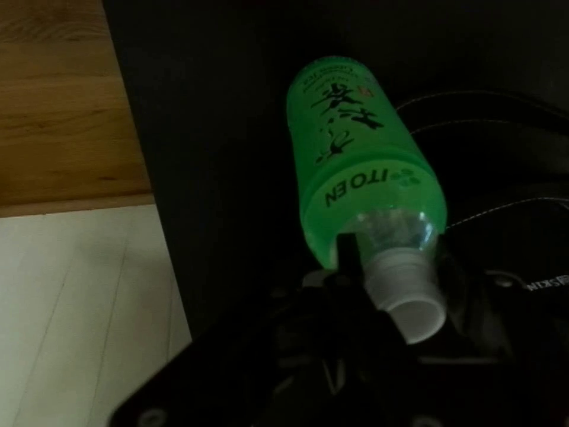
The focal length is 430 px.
I'd like the distance from the camera to the white cap. 14.3 cm.
Can you tell how far the surface at (101, 132) is from the camera? It's roughly 77.7 cm from the lens.
Tell me how far it is between the surface at (170, 28) and the surface at (40, 388). They're about 48.6 cm apart.
